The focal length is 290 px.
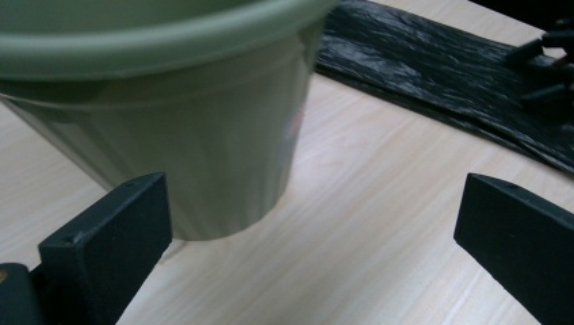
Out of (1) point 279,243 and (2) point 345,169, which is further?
(2) point 345,169

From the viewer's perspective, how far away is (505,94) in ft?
1.226

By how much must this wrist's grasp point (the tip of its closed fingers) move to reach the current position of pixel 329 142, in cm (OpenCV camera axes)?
(3.6, -2.4, 20.8)

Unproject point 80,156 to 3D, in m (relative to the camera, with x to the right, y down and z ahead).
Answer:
(-0.104, -0.003, 0.147)

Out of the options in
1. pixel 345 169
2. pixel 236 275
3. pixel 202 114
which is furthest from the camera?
pixel 345 169

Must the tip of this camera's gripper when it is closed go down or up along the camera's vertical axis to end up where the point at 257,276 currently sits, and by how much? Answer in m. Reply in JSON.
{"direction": "down", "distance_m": 0.090}

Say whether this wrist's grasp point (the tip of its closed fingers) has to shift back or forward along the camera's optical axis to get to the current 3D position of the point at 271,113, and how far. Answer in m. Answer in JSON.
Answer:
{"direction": "forward", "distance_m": 0.042}

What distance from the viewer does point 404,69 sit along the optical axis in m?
0.385

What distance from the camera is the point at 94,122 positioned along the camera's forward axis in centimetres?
11.7

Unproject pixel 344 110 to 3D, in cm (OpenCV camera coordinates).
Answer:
(6.8, -6.2, 35.0)

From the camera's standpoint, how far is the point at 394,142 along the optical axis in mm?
322

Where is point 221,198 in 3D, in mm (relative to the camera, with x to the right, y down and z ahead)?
(-44, 24, 196)

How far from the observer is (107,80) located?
97 mm

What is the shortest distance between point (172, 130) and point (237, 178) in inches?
2.48

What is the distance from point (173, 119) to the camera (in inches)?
4.88

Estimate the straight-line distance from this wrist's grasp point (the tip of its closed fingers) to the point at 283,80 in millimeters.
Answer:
53

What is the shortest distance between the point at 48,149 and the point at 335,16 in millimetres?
425

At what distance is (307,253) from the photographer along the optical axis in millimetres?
248

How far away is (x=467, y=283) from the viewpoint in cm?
23.6

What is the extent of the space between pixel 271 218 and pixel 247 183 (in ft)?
0.255

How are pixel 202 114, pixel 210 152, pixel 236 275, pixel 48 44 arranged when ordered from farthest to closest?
pixel 236 275
pixel 210 152
pixel 202 114
pixel 48 44

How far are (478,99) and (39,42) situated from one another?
411mm

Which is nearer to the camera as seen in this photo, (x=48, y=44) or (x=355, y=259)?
(x=48, y=44)

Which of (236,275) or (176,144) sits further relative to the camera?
(236,275)

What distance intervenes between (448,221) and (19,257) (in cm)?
37.0

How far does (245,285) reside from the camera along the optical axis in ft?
0.761

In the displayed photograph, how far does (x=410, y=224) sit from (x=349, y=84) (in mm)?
194
